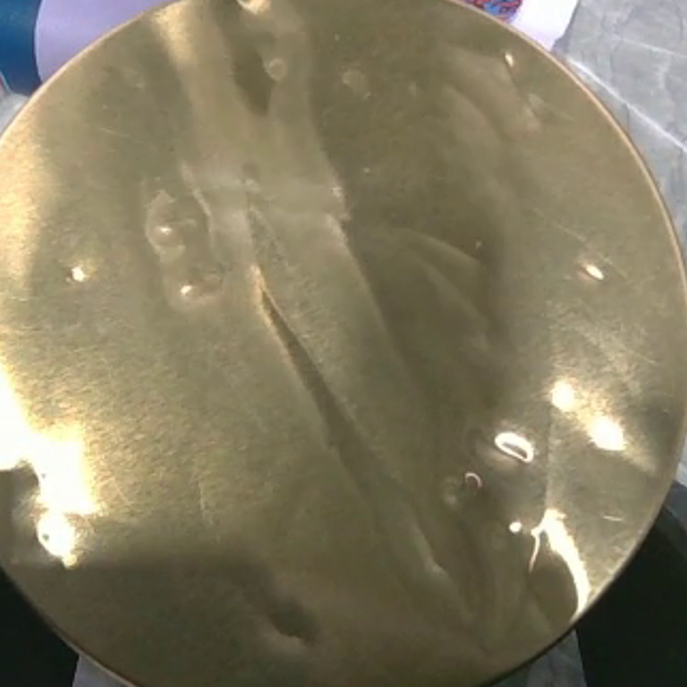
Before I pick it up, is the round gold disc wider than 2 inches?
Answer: Yep.
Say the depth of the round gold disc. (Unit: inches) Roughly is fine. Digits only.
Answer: 3
